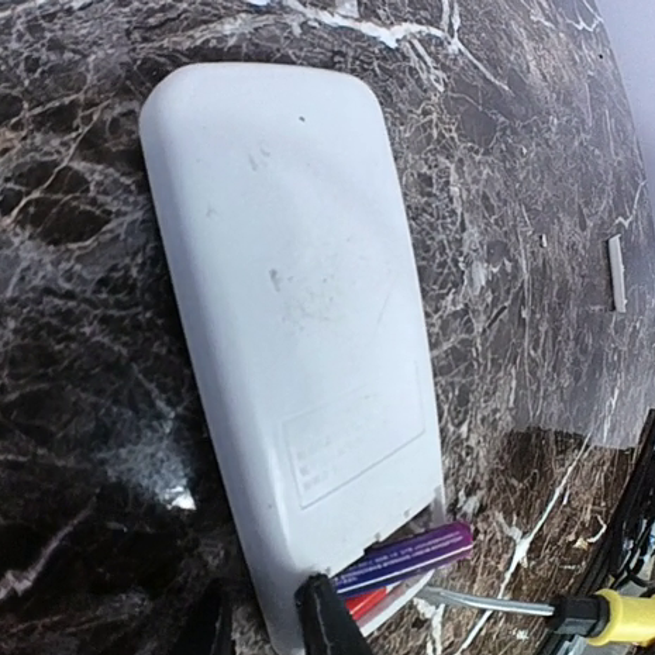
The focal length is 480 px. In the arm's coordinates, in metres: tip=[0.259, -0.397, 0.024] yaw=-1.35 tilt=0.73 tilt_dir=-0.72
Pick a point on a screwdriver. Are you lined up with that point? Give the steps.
Screwdriver: pixel (603, 616)
Where the gripper would land, going straight down: (244, 578)
Error right in the picture ≈ 0.091 m
Error up in the picture ≈ -0.033 m
Picture right, in the arm's axes = (cos(yaw), sin(yaw)) = (cos(-1.35), sin(-1.35)) = (0.219, -0.976)
Picture up, in the arm's axes = (-sin(yaw), cos(yaw)) = (0.976, 0.219)
Move = error right * picture right + error up * picture up = 0.091 * (0.219, -0.976) + (-0.033) * (0.976, 0.219) = (-0.012, -0.096) m
Goal = tip + move = (0.259, -0.397) + (-0.012, -0.096) = (0.247, -0.493) m
Length of the move = sqrt((-0.012)^2 + (-0.096)^2) = 0.097 m
Lined up (within 0.02 m)? 0.097 >= 0.02, so no
